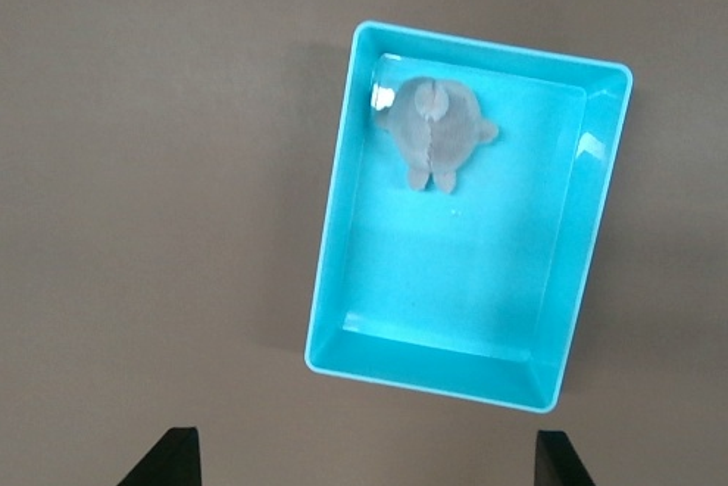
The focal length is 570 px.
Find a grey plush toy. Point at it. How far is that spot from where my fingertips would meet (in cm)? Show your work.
Where the fingertips would meet: at (367, 463), depth: about 16.4 cm
Grey plush toy: at (436, 124), depth: about 52.6 cm
Forward = object depth - fingertip depth = 52.6 - 16.4 = 36.2 cm
Right of the fingertips: about 4.1 cm
Down from the fingertips: about -17.6 cm
Straight-line distance = sqrt(forward^2 + right^2 + down^2) = sqrt(36.2^2 + 4.1^2 + (-17.6)^2) = 40.5 cm
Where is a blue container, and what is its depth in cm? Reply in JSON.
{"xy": [449, 293], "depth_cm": 62.7}
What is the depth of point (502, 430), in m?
0.651
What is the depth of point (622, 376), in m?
0.633
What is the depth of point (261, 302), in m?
0.639
